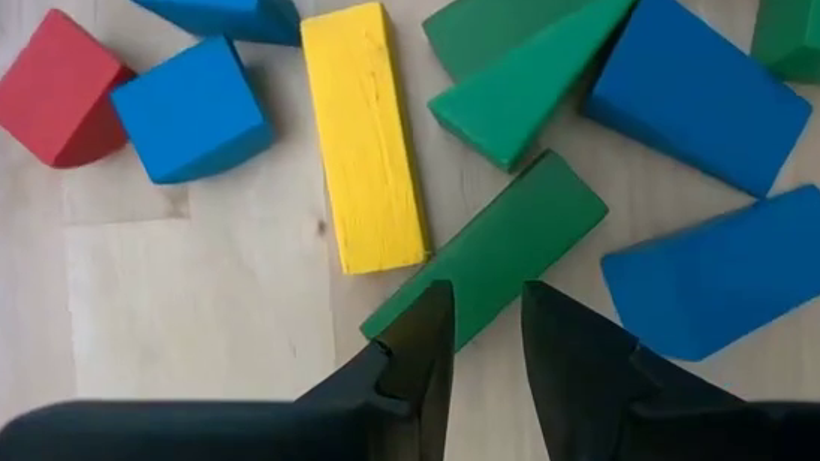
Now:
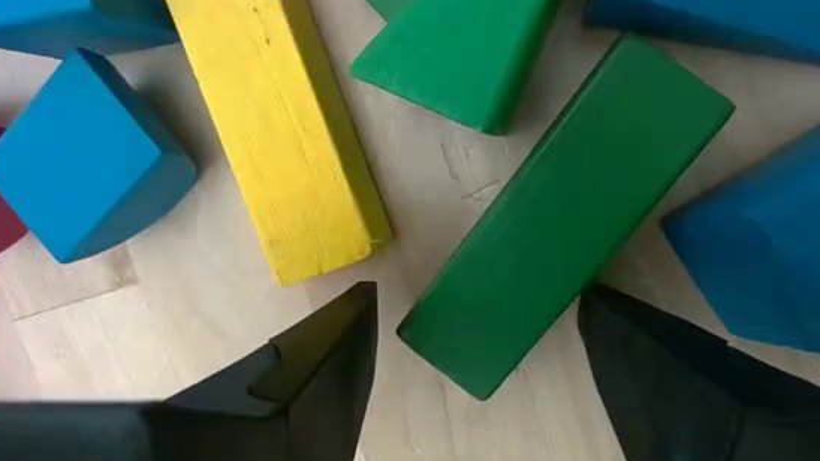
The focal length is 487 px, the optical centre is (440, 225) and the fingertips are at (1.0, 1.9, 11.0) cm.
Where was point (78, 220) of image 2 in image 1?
[179, 154]
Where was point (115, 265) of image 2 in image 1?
[173, 199]
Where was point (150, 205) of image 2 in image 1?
[229, 158]
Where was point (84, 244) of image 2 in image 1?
[174, 173]
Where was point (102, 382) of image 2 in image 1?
[126, 295]
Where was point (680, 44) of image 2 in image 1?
[638, 143]
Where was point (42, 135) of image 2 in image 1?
[173, 86]
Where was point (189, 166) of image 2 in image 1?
[269, 137]
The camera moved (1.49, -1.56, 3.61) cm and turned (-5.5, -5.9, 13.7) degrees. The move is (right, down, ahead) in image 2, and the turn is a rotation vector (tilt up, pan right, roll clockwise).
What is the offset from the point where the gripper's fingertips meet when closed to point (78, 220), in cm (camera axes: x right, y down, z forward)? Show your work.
Same point in image 1: (179, 154)
Lens distortion: small
With the camera's turn undone = (179, 154) rotated by (5.5, 5.9, -13.7) degrees = (223, 167)
Disparity in x = 223 - 78 = 145 px
Pixels from centre = 223 - 440 = -217 px
Depth = (focal length × move right - pixels from centre × move ahead) / disparity = (487 × 1.49 - (-217) × 3.61) / 145 = (725.63 - (-783.37)) / 145 = 1509 / 145 = 10.4 cm
Right of the camera = (x - centre x) × depth / focal length = (78 - 440) × 10.4 / 487 = -7.7 cm
Down from the camera = (y - centre y) × depth / focal length = (220 - 225) × 10.4 / 487 = -0.1 cm
From the fingertips = (right, down, depth) - fingertips = (-7.7, -0.1, 10.4) - (1.0, 1.9, 11.0) = (-8.7, -2.0, -0.6) cm
Would closing now pinch that exact spot? no
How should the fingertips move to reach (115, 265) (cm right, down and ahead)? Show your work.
Same point in image 1: (173, 199)
Lens distortion: small
With the camera's turn undone = (173, 199) rotated by (5.5, 5.9, -13.7) degrees = (230, 210)
Disparity in x = 230 - 115 = 115 px
Pixels from centre = 230 - 440 = -210 px
Depth = (focal length × move right - pixels from centre × move ahead) / disparity = (487 × 1.49 - (-210) × 3.61) / 115 = (725.63 - (-758.1)) / 115 = 1483.73 / 115 = 12.9 cm
Right of the camera = (x - centre x) × depth / focal length = (115 - 440) × 12.9 / 487 = -8.6 cm
Down from the camera = (y - centre y) × depth / focal length = (265 - 225) × 12.9 / 487 = 1.1 cm
From the fingertips = (right, down, depth) - fingertips = (-8.6, 1.1, 12.9) - (1.0, 1.9, 11.0) = (-9.6, -0.8, 1.9) cm
Would closing now pinch that exact spot? no
